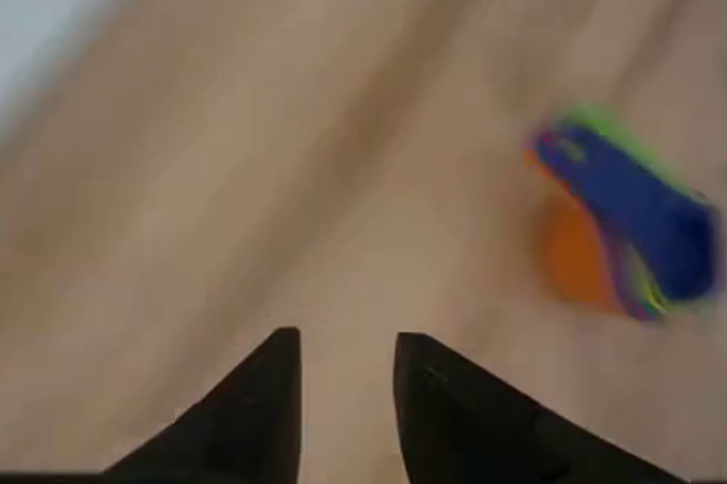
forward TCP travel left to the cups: 19.5 centimetres
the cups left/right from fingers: 15.5 centimetres right
